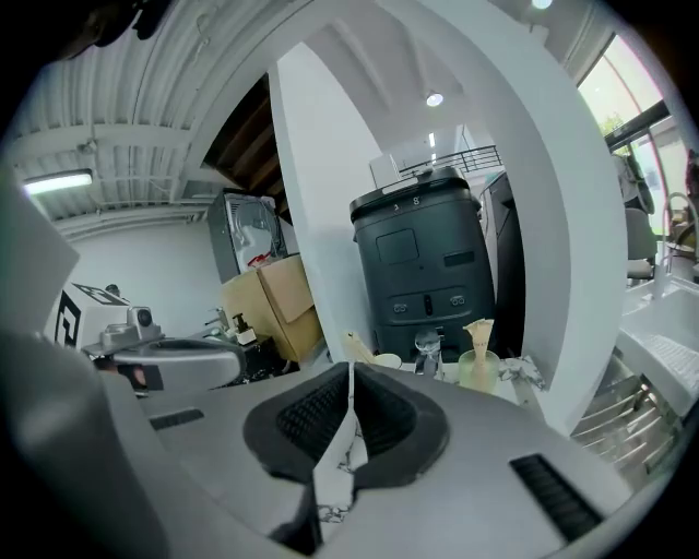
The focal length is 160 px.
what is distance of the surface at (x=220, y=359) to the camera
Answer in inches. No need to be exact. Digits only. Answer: 4
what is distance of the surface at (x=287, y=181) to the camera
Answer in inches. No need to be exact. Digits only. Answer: 27
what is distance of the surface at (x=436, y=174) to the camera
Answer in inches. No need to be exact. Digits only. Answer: 18
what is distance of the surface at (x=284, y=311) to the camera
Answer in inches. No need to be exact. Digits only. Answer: 26
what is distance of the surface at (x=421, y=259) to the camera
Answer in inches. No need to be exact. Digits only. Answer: 23
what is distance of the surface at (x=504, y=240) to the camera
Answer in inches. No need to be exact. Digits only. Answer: 26
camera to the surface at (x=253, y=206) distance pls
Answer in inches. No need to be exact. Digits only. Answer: 53
